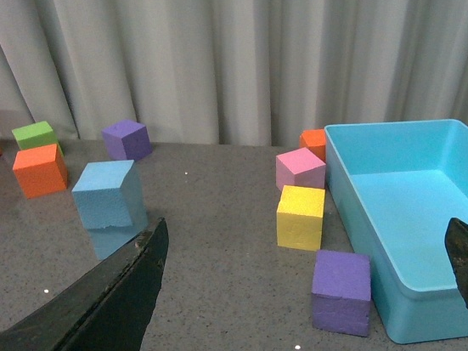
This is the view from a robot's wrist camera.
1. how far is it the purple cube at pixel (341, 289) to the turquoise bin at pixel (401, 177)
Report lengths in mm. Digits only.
326
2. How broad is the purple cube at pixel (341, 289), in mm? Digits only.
57
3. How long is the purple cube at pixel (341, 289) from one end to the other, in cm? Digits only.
8.1
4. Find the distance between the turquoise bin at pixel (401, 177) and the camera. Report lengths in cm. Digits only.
60.3
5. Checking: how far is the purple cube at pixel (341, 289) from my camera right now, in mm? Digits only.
335
